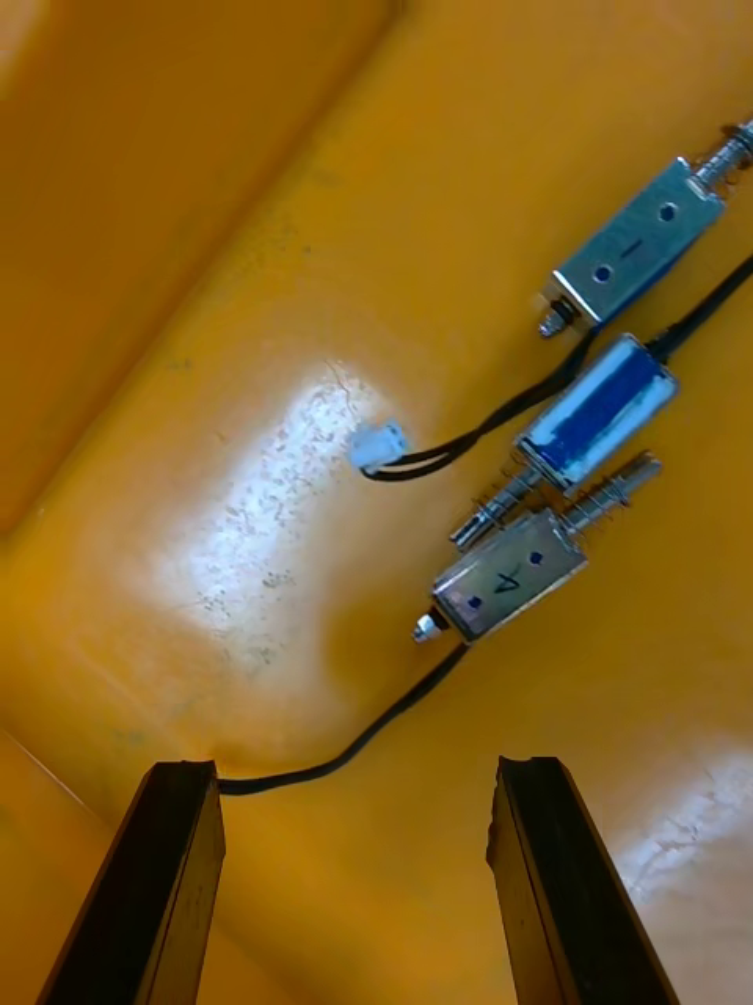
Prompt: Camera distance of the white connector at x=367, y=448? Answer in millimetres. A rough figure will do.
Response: 140 mm

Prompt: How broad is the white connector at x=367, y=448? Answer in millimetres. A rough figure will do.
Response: 13 mm

